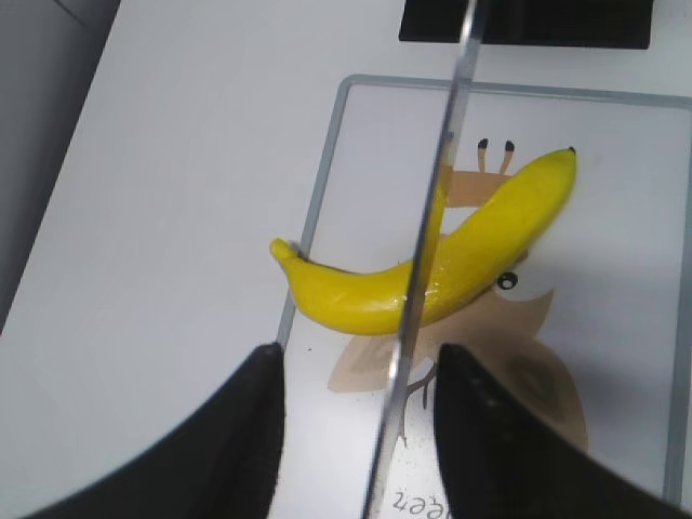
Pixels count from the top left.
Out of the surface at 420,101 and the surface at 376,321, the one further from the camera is the surface at 420,101.
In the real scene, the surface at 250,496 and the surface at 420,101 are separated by thirty centimetres, point to point.
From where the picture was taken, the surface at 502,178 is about thirty-two centimetres away.
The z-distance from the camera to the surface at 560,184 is twenty-eight centimetres.
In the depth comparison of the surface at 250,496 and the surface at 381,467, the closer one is the surface at 250,496.
